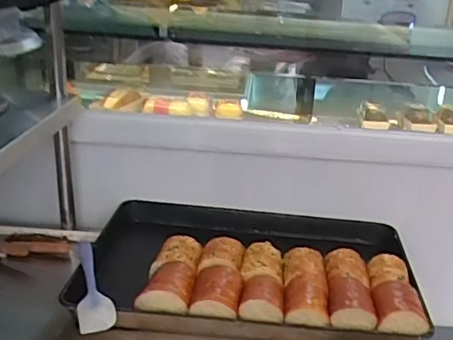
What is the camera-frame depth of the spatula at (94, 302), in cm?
90.3
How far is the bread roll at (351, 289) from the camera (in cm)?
92.3
